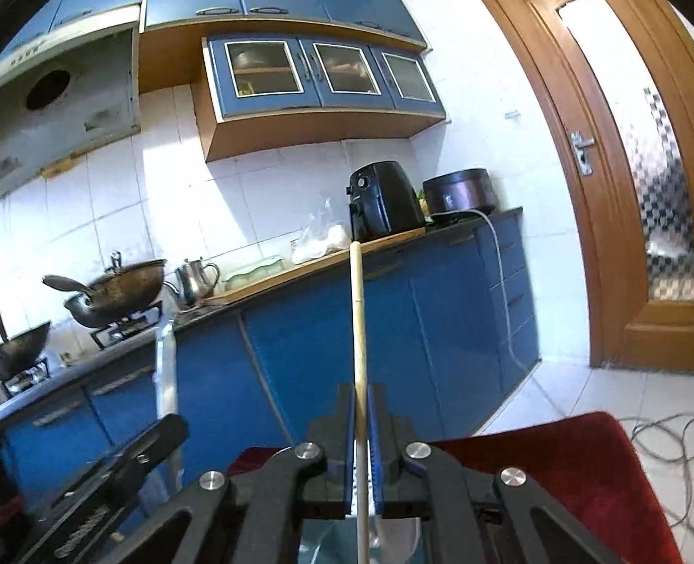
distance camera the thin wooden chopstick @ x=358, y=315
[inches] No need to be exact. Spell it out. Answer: Six inches.
